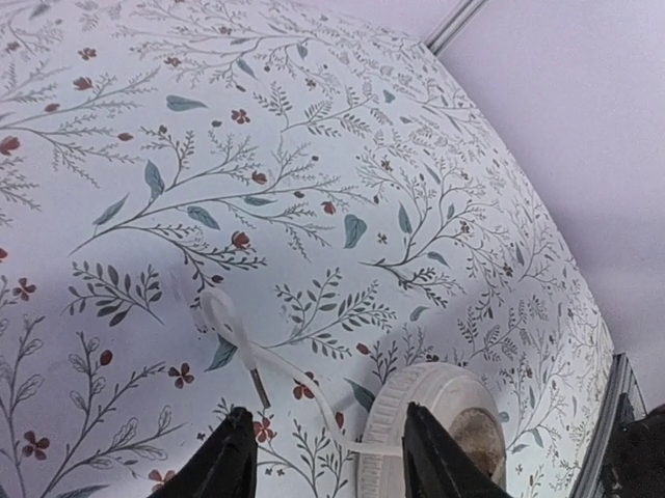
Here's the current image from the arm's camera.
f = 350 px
### Which of the spot at (469, 276) or the spot at (75, 75) is the shorter distance from the camera?
the spot at (75, 75)

### The spot at (608, 312) from the spot at (24, 317), distance?
approx. 777 millimeters

### Depth of the spot at (512, 103) from the viewer?
approx. 569 millimeters

### I need the depth offset of the spot at (608, 312) relative to the spot at (135, 459), please.
approx. 387 millimeters

### Can you estimate how far the spot at (134, 184) is from the spot at (75, 75)?
approx. 114 millimeters

### Range to the spot at (24, 317)?
approx. 124 millimeters

